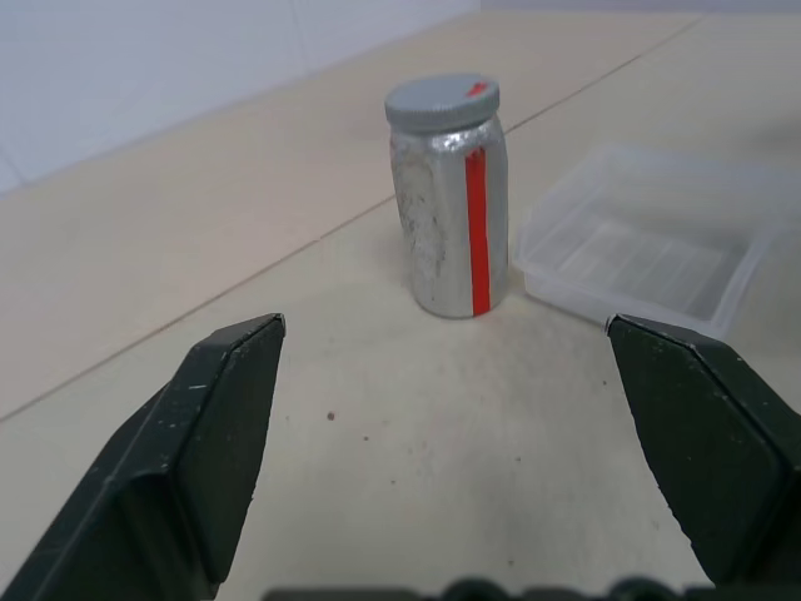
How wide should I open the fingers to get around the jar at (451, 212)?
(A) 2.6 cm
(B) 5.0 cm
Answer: (B) 5.0 cm
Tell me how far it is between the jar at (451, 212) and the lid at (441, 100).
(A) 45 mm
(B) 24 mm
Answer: (A) 45 mm
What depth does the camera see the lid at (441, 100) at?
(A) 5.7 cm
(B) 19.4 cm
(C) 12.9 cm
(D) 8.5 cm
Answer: (B) 19.4 cm
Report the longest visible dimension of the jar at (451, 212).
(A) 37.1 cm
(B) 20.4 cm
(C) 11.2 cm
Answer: (C) 11.2 cm
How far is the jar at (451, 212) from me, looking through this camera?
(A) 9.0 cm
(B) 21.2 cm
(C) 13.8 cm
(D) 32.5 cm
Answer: (B) 21.2 cm
